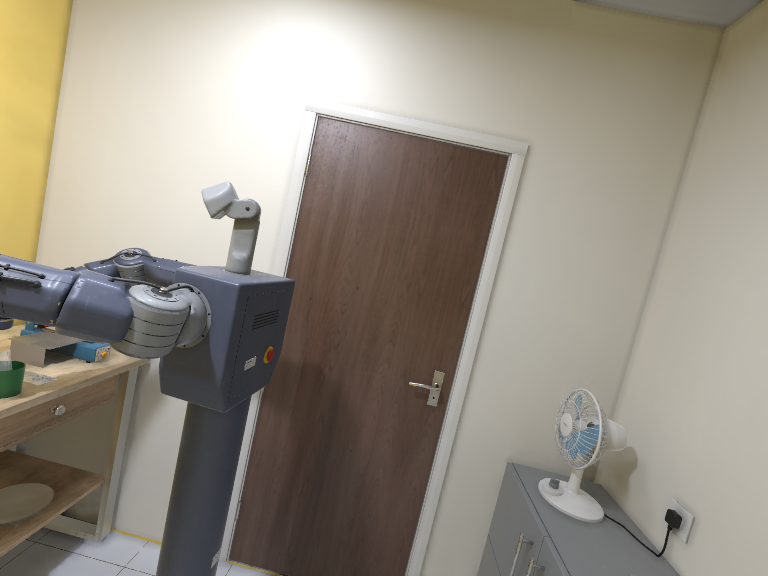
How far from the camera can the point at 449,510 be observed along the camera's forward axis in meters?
1.542

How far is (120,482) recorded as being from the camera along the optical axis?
5.374 ft

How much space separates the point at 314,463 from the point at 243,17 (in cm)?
188.3

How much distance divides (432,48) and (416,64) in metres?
0.085

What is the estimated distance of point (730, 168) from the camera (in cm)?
117.2

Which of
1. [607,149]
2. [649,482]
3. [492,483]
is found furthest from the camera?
[492,483]

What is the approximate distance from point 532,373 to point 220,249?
140.4cm

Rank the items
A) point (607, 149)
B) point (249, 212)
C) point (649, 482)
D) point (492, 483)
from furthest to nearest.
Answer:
point (492, 483), point (607, 149), point (649, 482), point (249, 212)

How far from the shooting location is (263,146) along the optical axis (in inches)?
58.57

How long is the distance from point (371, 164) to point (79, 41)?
1.337m

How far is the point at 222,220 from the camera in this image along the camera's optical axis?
152.1 centimetres

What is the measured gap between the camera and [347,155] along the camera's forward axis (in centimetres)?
146.9

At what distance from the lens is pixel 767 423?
88.9cm

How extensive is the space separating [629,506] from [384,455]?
2.981 ft

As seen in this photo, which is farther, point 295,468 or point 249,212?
point 295,468

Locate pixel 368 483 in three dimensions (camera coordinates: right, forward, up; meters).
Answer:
(-0.067, 1.560, -0.848)

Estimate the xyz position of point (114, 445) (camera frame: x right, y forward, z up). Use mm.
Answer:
(-1153, 1540, -674)

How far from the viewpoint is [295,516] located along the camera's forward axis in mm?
1594

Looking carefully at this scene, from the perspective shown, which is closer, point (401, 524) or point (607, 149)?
point (607, 149)

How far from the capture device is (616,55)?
1.372m

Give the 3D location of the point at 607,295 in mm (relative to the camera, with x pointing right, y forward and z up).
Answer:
(892, 1436, -30)

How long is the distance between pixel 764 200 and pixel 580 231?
1.653ft

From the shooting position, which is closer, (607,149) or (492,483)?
(607,149)
